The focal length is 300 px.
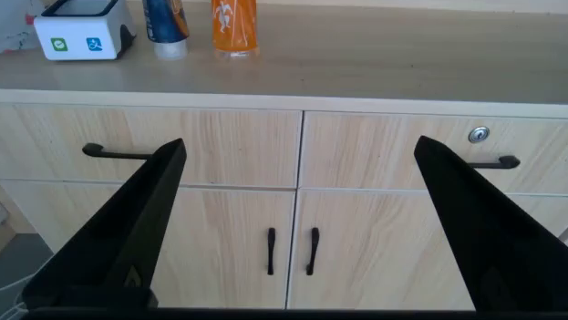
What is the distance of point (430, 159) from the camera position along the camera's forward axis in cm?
11.2

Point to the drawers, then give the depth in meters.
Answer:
[209,151], 0.395 meters

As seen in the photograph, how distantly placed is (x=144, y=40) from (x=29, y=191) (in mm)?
305

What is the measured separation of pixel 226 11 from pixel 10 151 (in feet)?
1.170

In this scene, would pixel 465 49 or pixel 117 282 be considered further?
pixel 465 49

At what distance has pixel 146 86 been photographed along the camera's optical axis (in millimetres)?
366

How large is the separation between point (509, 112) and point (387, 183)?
0.171 m

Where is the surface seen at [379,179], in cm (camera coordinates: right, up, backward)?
(13.7, -2.8, -42.9)

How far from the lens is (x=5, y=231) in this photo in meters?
1.191

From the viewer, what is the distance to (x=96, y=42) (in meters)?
0.396

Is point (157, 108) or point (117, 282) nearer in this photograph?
point (117, 282)

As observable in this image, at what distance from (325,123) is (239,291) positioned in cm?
50.3

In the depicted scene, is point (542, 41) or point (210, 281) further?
point (210, 281)

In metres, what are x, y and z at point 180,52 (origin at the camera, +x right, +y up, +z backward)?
(-0.149, 0.155, -0.427)

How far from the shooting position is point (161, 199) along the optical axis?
0.095 metres

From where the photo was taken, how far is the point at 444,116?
358 millimetres

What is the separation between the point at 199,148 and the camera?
39.1cm

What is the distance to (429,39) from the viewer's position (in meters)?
0.525
